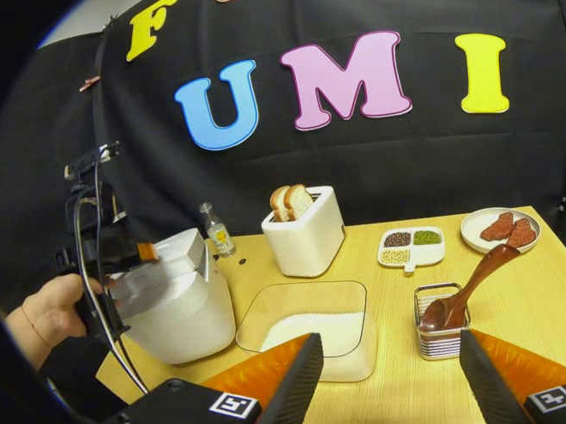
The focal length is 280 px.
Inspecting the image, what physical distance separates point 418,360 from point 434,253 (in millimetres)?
295

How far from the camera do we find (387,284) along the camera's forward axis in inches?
20.36

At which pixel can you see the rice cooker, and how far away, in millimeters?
(180, 305), 436 millimeters

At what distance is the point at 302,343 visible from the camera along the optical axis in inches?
5.13

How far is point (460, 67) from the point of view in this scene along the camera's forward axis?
0.548 meters

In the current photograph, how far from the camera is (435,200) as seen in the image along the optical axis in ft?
2.487

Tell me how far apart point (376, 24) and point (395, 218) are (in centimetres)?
70.3

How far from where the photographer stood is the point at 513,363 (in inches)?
2.62

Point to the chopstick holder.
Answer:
(442, 334)

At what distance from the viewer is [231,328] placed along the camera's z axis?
0.497 metres

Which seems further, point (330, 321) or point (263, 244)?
point (263, 244)

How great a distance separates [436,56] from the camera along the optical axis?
0.559 meters

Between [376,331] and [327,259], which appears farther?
[327,259]

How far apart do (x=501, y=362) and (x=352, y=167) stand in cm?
77.4

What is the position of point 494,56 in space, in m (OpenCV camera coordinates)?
(0.538, -0.534, 0.487)

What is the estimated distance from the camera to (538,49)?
0.404 meters

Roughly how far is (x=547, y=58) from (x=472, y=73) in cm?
29.6

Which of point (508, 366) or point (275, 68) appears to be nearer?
point (508, 366)

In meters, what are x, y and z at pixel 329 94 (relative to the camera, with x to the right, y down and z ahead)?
(0.109, -0.382, 0.720)
